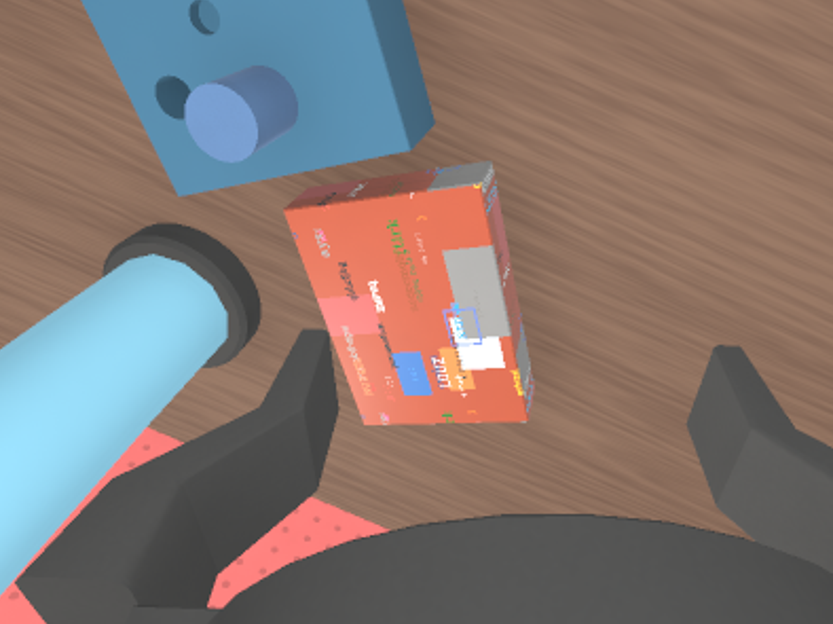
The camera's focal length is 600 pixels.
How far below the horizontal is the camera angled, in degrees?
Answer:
around 54 deg
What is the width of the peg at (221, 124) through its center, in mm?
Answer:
around 28 millimetres
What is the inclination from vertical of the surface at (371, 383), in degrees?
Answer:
around 90 deg
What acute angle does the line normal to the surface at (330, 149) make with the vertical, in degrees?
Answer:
around 0 deg
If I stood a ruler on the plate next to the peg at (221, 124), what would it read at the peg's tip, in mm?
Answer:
around 34 millimetres
